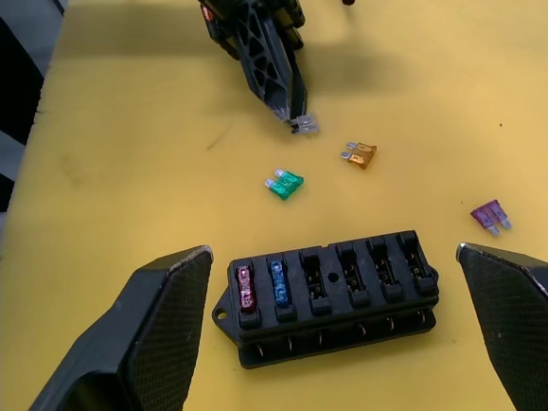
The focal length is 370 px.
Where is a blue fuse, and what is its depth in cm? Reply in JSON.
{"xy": [280, 293], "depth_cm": 16.0}
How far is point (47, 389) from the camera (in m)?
0.054
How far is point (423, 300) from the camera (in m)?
0.163
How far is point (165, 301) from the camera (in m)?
0.070
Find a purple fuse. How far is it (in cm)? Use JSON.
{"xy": [488, 213], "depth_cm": 21.4}
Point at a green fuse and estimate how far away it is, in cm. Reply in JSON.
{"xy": [287, 184], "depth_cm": 22.2}
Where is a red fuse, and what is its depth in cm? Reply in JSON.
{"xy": [244, 281], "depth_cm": 16.4}
